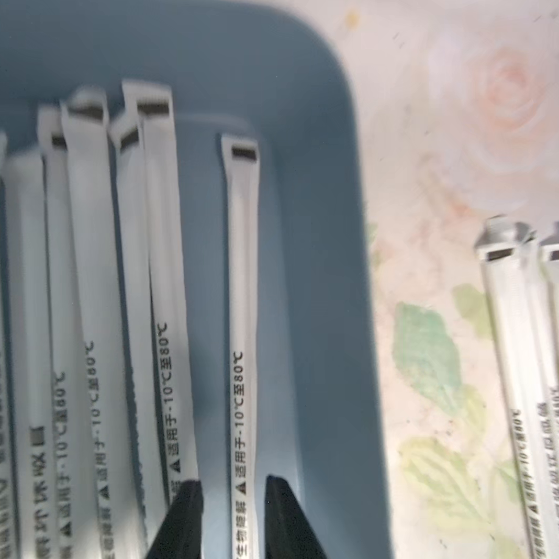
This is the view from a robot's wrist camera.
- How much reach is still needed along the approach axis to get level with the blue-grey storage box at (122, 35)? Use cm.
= 4.8
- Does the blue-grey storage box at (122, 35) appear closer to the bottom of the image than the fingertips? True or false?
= False.
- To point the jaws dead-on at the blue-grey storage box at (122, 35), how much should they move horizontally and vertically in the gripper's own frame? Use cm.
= left 2.9, up 10.1
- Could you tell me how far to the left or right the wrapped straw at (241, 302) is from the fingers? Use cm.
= right 0.3
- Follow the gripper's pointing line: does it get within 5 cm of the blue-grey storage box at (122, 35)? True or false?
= False.
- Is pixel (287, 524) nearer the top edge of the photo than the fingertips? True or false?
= False.
